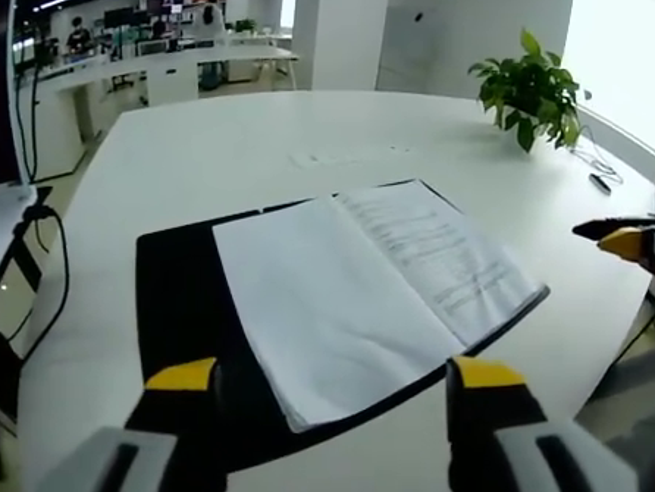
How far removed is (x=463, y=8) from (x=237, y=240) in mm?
3170

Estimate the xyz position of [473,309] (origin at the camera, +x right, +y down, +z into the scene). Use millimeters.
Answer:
(165, 75, 321)

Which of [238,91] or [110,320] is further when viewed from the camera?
[238,91]

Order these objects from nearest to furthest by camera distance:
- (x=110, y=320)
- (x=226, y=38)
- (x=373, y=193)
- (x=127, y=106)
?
(x=110, y=320) → (x=373, y=193) → (x=226, y=38) → (x=127, y=106)

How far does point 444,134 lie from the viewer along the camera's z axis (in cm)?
81.7

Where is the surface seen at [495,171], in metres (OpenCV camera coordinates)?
(0.406, -0.175, 0.652)

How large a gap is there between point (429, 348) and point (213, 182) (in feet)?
1.384

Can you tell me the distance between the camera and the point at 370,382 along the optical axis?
0.843ft

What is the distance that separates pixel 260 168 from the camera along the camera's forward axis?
0.547m

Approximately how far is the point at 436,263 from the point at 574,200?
555mm

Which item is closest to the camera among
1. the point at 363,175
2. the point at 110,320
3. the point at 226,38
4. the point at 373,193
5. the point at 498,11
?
the point at 110,320

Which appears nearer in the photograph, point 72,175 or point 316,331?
point 316,331

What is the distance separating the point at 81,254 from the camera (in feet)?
1.099

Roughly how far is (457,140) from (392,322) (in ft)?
2.229

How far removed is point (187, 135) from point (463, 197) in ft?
2.060

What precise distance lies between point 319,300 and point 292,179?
26.5 centimetres

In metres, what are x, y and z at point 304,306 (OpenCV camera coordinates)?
(-0.024, 0.063, 0.319)

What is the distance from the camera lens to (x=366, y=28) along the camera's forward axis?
8.070ft

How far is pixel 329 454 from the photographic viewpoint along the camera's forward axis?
0.684 feet

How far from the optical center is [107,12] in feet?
9.949

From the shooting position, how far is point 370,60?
8.971ft

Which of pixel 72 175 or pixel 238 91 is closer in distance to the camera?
pixel 72 175

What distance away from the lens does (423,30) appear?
2.612 meters
